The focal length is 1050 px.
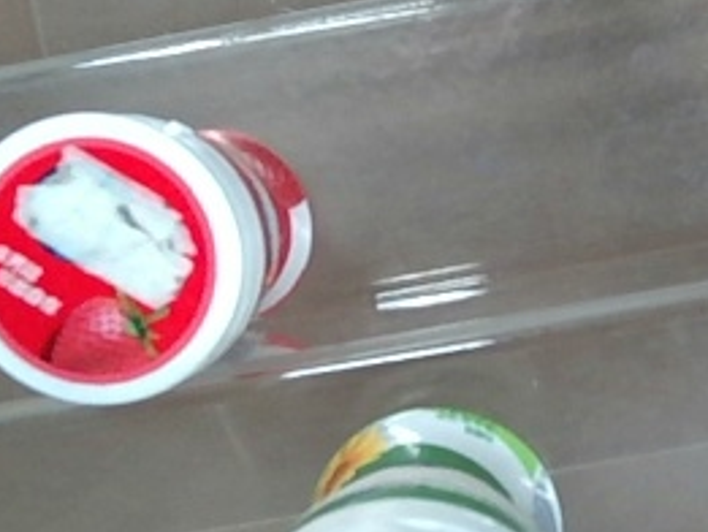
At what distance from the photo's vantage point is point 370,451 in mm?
198

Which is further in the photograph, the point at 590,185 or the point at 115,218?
the point at 590,185

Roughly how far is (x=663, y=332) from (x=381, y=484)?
79 mm

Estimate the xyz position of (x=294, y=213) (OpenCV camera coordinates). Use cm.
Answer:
(-1.4, -1.3, 26.3)

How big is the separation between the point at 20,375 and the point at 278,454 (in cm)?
5.4

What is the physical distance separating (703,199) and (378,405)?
12.9 centimetres

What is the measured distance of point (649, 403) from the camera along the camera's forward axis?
0.21 meters

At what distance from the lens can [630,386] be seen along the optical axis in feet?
0.71

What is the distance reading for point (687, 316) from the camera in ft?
0.69

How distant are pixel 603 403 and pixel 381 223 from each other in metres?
0.12

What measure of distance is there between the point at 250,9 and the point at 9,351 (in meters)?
0.19

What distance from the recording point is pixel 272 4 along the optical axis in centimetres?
36.6

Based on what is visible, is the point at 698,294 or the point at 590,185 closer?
the point at 698,294

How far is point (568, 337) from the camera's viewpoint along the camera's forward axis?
216 mm

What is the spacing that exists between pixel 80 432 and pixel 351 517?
0.10 m

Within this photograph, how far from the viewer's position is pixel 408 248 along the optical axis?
1.073ft

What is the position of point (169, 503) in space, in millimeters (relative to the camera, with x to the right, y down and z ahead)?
(-38, 50, 230)

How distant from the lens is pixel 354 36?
305 millimetres

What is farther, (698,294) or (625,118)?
(625,118)

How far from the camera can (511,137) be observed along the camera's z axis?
308 millimetres

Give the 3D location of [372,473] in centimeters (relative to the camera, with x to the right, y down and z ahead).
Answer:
(0.4, 3.5, 17.8)
